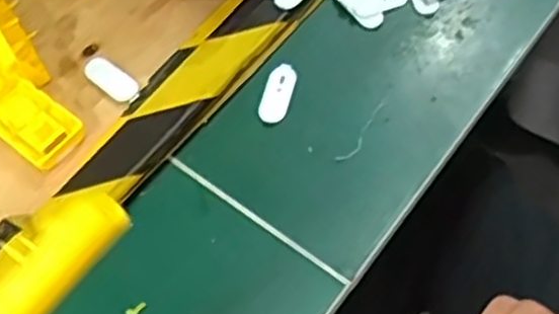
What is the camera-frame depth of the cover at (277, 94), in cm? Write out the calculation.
Edges: (288, 63), (268, 124)
Actual size across the line of sight ~ 4.8 cm
Size in the image = sqrt((288 - 268)**2 + (124 - 63)**2) = 64 px
Focal length ~ 710 px
Distance from the camera = focal length * actual size / size in the image = 710 * 4.8 / 64 = 53.2 cm
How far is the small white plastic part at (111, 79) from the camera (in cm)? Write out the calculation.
Edges: (86, 61), (136, 98)
Actual size across the line of sight ~ 4.6 cm
Size in the image = sqrt((136 - 86)**2 + (98 - 61)**2) = 62 px
Distance from the camera = focal length * actual size / size in the image = 710 * 4.6 / 62 = 52.7 cm
